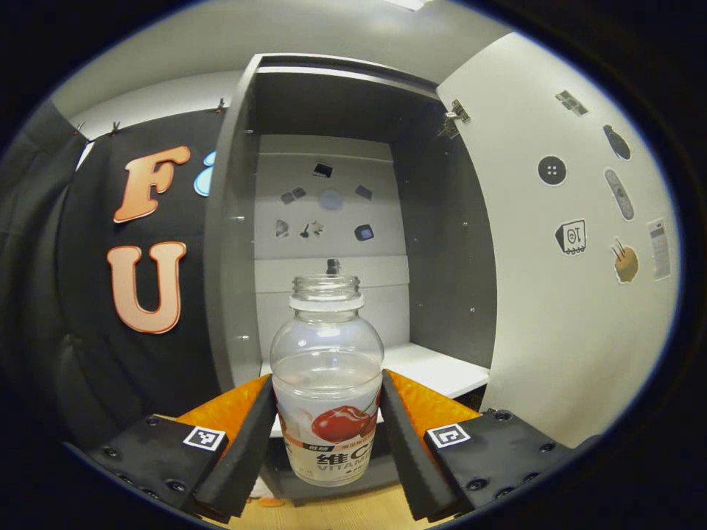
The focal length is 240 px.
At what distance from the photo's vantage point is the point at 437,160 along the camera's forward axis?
434mm

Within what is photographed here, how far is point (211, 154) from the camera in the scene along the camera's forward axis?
26.07 inches

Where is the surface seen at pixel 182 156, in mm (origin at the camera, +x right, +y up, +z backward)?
(-617, 466, -619)

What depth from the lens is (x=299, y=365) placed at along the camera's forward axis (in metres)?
0.103

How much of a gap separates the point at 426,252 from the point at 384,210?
17.2 centimetres

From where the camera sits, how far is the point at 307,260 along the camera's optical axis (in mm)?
509

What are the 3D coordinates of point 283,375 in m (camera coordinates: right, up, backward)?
(-0.034, -0.063, -0.104)

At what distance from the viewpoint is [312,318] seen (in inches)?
4.36

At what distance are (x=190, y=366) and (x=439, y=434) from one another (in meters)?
0.771

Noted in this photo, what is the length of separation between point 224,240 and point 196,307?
54.3 centimetres

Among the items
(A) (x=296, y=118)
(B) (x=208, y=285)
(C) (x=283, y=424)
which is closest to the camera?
(C) (x=283, y=424)

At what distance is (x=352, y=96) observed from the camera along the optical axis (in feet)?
1.197

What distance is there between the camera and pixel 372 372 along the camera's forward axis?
0.111m

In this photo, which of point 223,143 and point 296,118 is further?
point 296,118

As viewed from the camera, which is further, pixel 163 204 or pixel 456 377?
pixel 163 204

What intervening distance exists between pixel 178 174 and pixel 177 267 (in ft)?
1.256

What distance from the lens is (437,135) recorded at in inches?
16.28

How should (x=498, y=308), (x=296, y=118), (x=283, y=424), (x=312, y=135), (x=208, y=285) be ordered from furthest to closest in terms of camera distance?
(x=312, y=135)
(x=296, y=118)
(x=498, y=308)
(x=208, y=285)
(x=283, y=424)

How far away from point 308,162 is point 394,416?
0.608 meters

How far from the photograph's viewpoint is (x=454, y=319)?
1.349ft

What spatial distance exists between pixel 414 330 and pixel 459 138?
48.8cm

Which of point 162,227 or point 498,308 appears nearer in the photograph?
point 498,308

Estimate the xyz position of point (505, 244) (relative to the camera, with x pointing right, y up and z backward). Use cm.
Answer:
(22.2, 3.5, -29.3)
